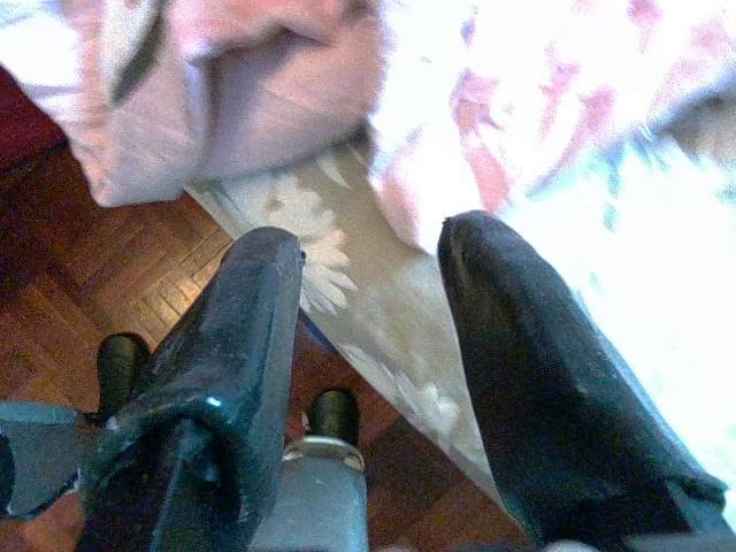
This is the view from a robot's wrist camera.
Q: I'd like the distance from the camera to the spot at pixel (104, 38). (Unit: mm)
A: 213
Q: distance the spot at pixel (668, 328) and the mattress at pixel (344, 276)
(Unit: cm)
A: 17.4
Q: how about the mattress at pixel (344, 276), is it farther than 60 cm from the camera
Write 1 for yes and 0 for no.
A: 0
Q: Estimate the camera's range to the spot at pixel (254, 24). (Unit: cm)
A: 17.9
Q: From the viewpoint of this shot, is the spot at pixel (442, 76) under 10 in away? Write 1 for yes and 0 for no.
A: 1
